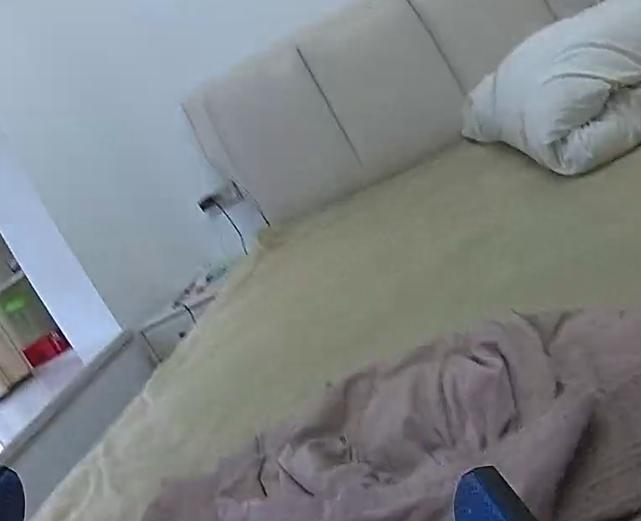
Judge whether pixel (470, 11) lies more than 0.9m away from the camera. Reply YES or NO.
YES

